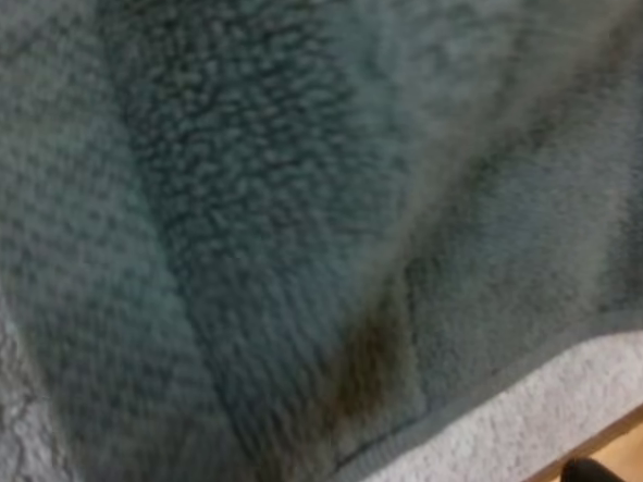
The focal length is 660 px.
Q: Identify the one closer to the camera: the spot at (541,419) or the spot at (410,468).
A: spot at (410,468)
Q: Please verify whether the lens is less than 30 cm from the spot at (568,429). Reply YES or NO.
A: YES.
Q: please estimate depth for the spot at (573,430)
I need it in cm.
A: 18.4
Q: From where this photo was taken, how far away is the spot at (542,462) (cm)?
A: 18.1
